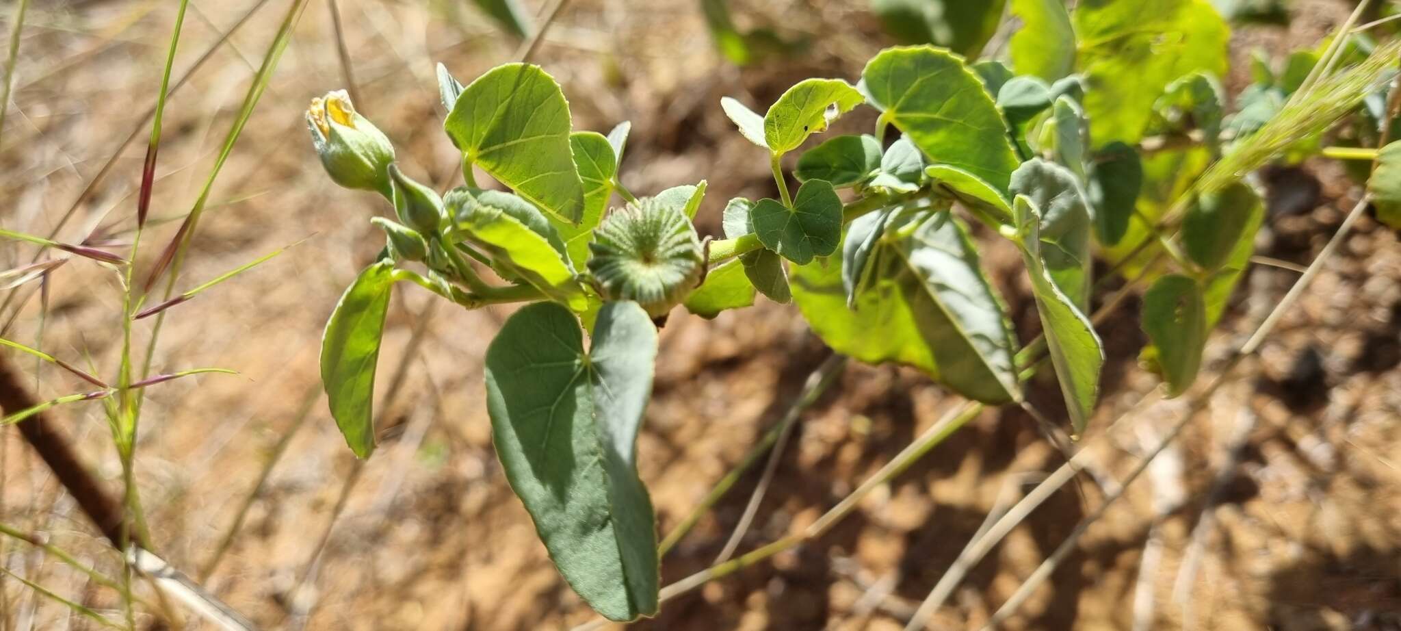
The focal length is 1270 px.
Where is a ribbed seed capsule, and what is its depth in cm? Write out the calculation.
Pixel: (646, 255)
Edge pixels: (598, 227), (695, 285)
Apparent span = √((695 − 598)² + (285 − 227)²) = 113 px
Physical span ≈ 1.2 cm
Distance from the camera = focal length × physical span / apparent span = 1270 × 1.2 / 113 = 13.5 cm
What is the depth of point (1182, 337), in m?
0.187
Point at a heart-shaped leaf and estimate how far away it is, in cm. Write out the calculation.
Pixel: (580, 445)
Edge pixels: (552, 304), (614, 619)
Apparent span = √((614 − 552)² + (619 − 304)²) = 321 px
Physical span ≈ 3.5 cm
Distance from the camera = focal length × physical span / apparent span = 1270 × 3.5 / 321 = 13.8 cm
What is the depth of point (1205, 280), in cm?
19.4
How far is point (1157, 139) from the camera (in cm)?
20.3
